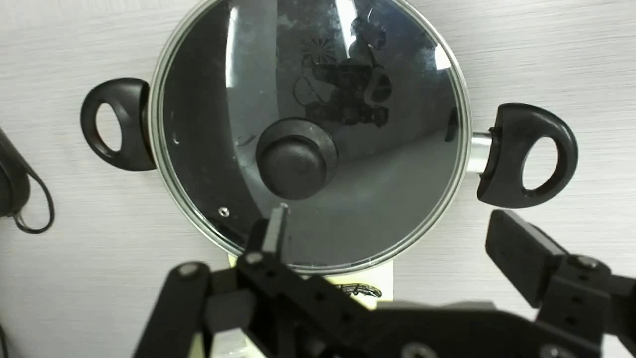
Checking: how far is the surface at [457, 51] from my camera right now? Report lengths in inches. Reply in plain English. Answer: The surface at [457, 51] is at a depth of 13.9 in.
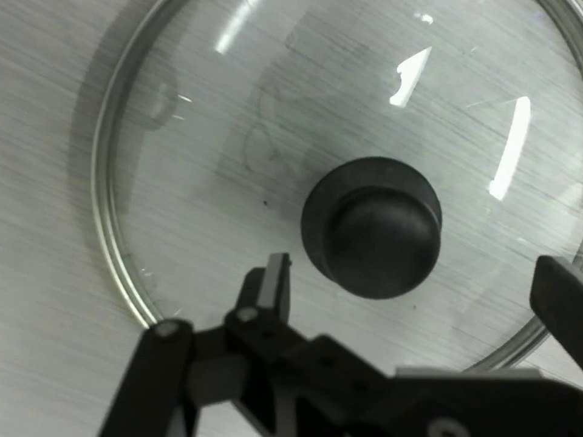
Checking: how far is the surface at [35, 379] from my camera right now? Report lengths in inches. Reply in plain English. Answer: The surface at [35, 379] is at a depth of 10.1 in.
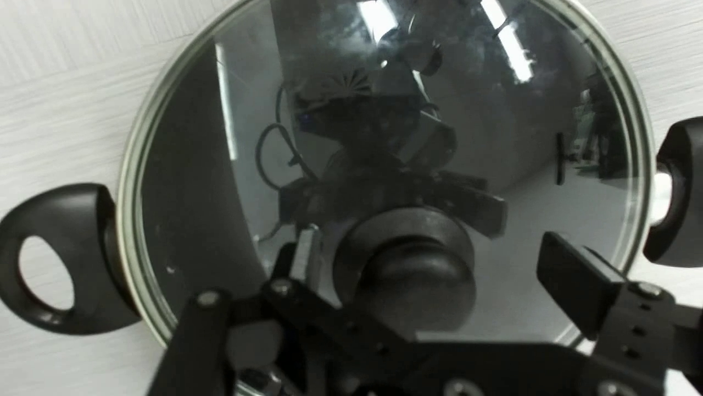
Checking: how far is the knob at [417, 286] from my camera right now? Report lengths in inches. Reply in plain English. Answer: The knob at [417, 286] is at a depth of 5.7 in.
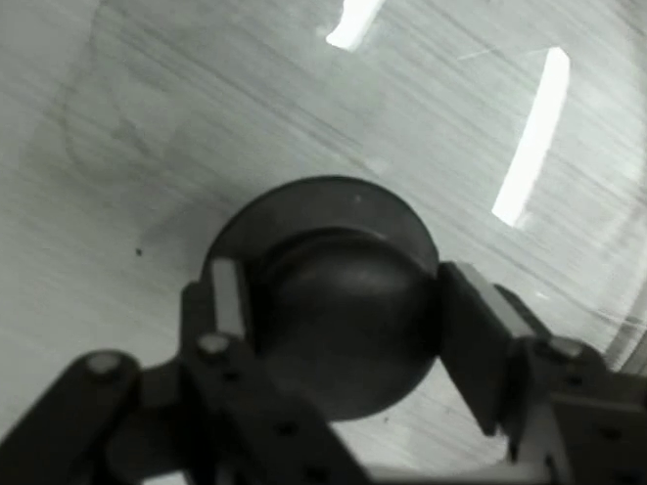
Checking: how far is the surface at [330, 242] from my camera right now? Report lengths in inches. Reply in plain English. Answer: The surface at [330, 242] is at a depth of 6.2 in.
